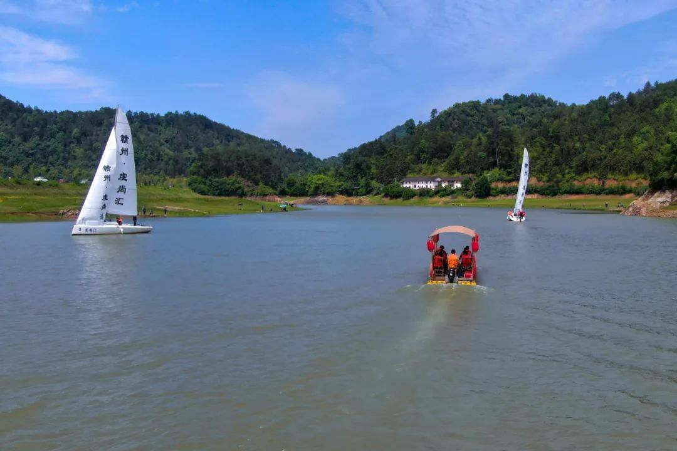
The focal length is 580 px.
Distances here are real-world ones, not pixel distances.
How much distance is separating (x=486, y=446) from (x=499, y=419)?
4.79 feet

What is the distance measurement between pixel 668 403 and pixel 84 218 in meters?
63.6

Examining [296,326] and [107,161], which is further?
[107,161]

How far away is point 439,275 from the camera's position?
33125mm

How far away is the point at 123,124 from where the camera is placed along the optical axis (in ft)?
226

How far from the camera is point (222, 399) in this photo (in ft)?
50.2

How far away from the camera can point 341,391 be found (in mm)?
16047

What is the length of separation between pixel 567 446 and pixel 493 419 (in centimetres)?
187

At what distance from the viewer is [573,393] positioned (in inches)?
625

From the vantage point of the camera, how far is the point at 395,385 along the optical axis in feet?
54.1

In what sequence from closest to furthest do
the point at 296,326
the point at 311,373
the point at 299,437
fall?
the point at 299,437 → the point at 311,373 → the point at 296,326

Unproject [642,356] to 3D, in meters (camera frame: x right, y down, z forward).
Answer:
(10.09, 4.36, 19.17)

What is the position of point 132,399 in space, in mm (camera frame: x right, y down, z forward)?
(-5460, 4613, 15305)

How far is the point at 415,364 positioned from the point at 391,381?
173cm

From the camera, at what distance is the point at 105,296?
97.7 feet

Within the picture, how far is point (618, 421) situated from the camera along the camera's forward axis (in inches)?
555

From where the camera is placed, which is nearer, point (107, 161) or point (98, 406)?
point (98, 406)

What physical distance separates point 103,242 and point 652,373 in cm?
5430

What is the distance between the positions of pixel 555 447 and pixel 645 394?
4.77 m

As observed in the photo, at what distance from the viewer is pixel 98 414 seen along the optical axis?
1433 centimetres

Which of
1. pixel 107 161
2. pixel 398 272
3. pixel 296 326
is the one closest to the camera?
pixel 296 326

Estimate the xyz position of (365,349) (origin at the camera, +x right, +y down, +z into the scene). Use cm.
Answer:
(92, 432, 2003)

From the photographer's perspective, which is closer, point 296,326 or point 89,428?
point 89,428
